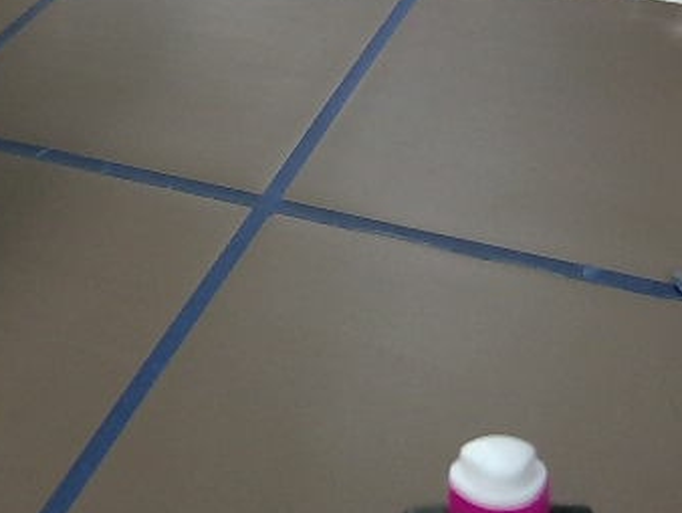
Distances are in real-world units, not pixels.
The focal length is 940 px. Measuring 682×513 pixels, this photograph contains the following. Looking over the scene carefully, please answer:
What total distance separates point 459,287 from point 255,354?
3.81 inches

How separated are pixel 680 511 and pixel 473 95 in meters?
0.268

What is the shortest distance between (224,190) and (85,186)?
2.99 inches

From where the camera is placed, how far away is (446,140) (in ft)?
1.653

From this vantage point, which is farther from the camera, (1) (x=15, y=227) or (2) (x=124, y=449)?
(1) (x=15, y=227)

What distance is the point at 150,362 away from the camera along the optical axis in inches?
16.74

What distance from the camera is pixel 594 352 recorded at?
1.299 ft

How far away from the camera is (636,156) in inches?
18.76

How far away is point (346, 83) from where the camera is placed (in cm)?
55.1

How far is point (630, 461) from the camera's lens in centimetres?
35.8

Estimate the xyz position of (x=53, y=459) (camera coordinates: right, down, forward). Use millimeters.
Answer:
(-116, 82, 396)

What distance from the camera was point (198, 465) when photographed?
0.385m

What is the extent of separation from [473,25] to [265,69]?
0.132 meters

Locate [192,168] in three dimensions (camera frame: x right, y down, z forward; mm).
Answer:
(-79, -47, 513)

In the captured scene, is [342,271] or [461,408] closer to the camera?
[461,408]

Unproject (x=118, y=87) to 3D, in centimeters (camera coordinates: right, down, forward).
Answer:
(-13.3, -10.1, 57.4)

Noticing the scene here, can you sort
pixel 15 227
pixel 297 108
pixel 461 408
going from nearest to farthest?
1. pixel 461 408
2. pixel 15 227
3. pixel 297 108

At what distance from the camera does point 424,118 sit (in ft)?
1.706

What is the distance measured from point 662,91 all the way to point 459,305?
0.628 feet

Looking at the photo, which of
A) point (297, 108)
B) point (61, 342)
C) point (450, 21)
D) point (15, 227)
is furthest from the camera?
point (450, 21)

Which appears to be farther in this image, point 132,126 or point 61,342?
point 132,126

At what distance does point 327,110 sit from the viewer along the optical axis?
53.5cm

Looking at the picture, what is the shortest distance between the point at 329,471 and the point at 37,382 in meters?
0.140
